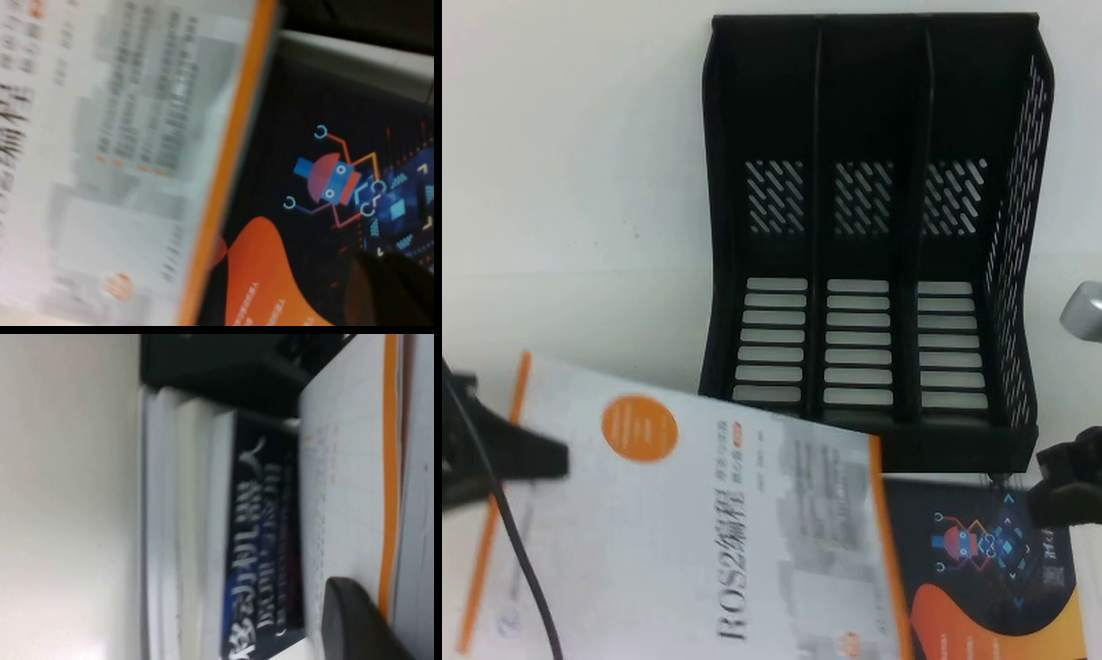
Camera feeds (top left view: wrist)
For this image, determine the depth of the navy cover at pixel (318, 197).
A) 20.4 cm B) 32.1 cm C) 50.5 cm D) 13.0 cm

A)

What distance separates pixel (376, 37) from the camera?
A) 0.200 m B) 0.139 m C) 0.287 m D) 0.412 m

A)

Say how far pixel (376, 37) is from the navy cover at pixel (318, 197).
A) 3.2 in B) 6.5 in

A)

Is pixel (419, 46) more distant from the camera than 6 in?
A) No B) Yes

B)

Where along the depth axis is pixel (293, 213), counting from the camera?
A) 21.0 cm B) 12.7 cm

A)

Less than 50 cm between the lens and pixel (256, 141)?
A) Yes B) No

A)

